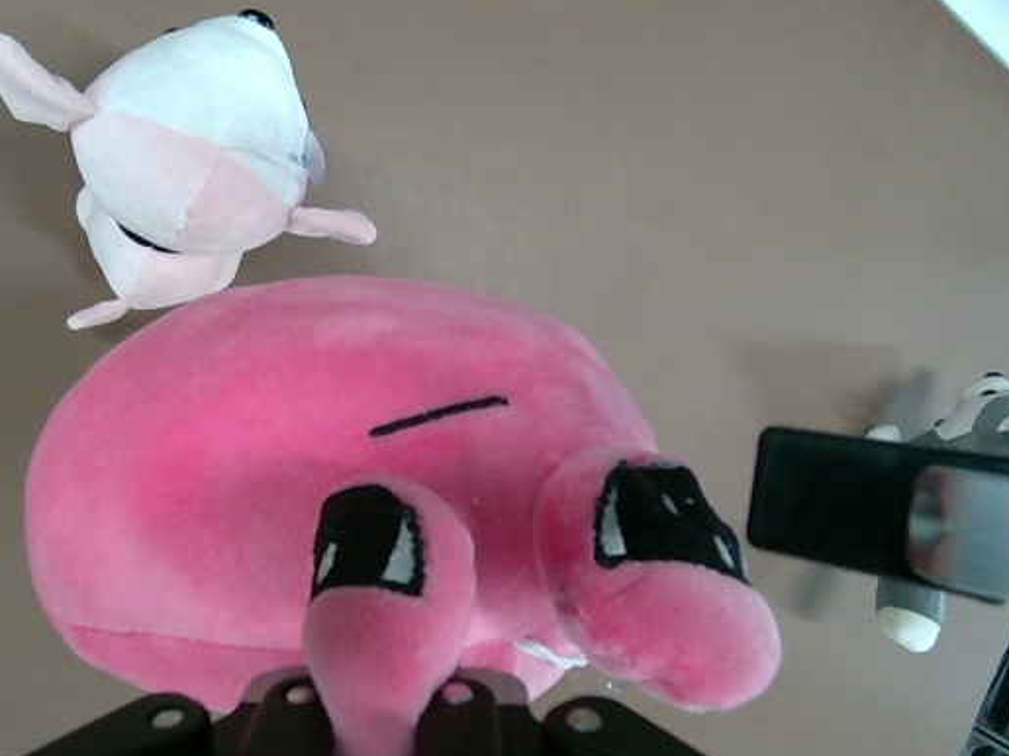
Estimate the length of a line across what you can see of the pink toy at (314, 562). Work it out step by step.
Physical size: about 14.1 cm
Endpoints: (80, 655), (649, 431)
Size in pixels = sqrt((649 - 80)^2 + (655 - 431)^2) = 612 px
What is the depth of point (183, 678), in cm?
16.4
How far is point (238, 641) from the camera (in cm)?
16.2
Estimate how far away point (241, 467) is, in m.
0.17
